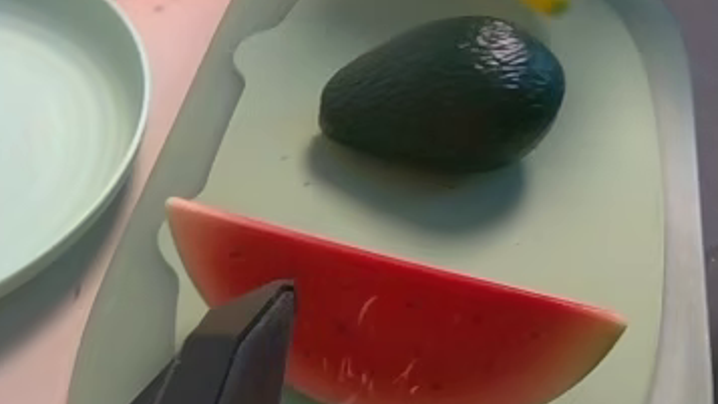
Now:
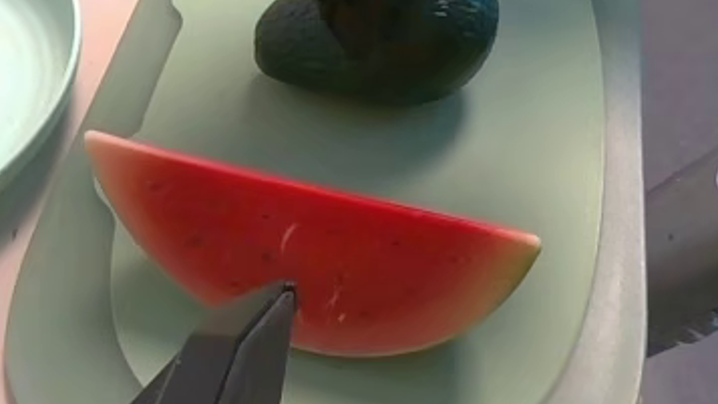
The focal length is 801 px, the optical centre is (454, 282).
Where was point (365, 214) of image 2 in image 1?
[449, 289]
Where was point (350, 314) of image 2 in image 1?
[426, 388]
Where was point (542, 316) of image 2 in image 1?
[608, 390]
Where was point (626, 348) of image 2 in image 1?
out of view
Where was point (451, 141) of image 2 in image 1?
[511, 210]
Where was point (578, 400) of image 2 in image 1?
out of view
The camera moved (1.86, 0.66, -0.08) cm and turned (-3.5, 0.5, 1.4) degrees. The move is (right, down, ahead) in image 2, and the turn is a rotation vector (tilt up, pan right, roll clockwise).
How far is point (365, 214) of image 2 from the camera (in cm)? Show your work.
In image 1: (449, 289)
Lens distortion: small
Without the rotation = (449, 289) rotated by (3.5, -0.5, -1.4) degrees = (442, 240)
Disparity in x = 442 − 365 = 77 px
Pixels from centre = 442 − 454 = -12 px
Depth = (focal length × move right − pixels from centre × move ahead) ÷ disparity = (801 × 1.86 − (-12) × (-0.08)) ÷ 77 = (1489.86 − 0.96) ÷ 77 = 1488.9 ÷ 77 = 19.3 cm
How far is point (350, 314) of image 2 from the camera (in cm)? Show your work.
In image 1: (426, 388)
Lens distortion: small
Without the rotation = (426, 388) rotated by (3.5, -0.5, -1.4) degrees = (421, 339)
Disparity in x = 421 − 350 = 71 px
Pixels from centre = 421 − 454 = -33 px
Depth = (focal length × move right − pixels from centre × move ahead) ÷ disparity = (801 × 1.86 − (-33) × (-0.08)) ÷ 71 = (1489.86 − 2.64) ÷ 71 = 1487.22 ÷ 71 = 20.9 cm
